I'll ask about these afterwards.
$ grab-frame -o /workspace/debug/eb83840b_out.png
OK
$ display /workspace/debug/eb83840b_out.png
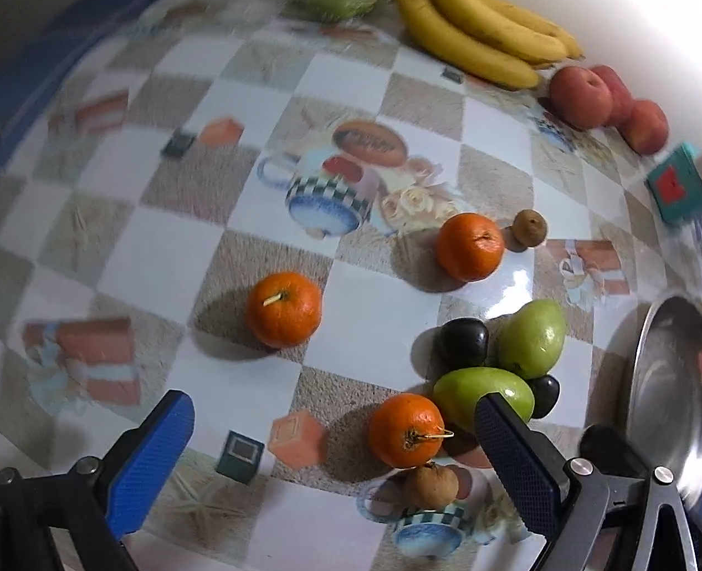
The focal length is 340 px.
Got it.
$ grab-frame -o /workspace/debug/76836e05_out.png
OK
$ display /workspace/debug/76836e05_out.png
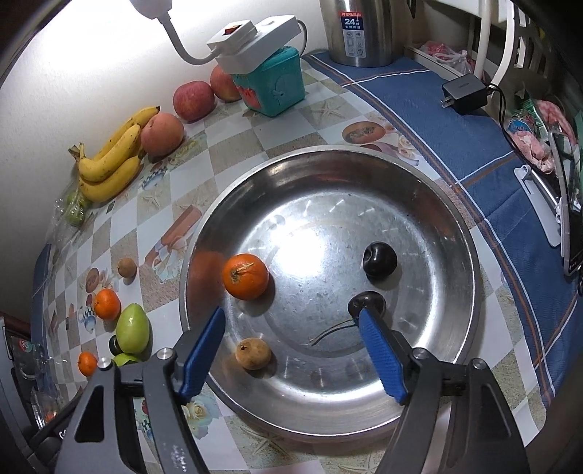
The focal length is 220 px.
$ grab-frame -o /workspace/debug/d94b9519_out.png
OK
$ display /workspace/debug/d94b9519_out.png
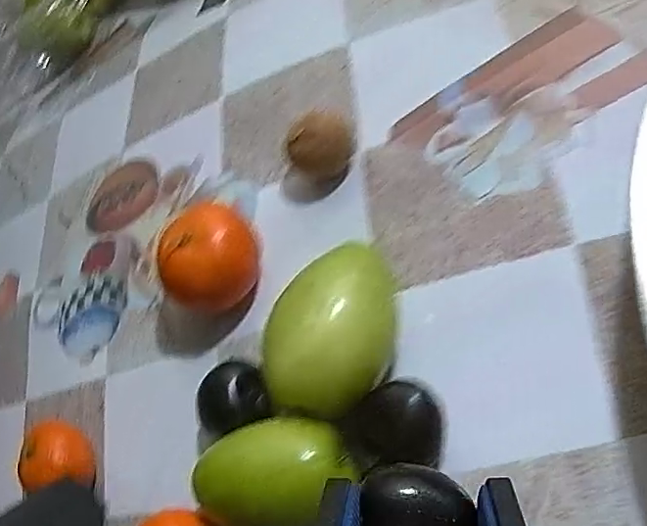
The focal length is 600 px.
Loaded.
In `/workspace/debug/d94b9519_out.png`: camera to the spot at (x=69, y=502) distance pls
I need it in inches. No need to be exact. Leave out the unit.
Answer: 5
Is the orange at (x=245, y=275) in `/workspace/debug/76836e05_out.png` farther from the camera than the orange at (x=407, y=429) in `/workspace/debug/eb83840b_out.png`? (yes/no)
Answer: yes
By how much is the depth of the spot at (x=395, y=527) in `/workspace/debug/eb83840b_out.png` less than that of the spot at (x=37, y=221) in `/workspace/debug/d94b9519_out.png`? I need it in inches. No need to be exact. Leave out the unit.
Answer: 7
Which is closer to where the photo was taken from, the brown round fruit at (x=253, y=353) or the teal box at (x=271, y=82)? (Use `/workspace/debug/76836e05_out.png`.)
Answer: brown round fruit
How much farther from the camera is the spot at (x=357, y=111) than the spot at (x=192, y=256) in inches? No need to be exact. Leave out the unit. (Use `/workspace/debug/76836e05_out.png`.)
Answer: 2
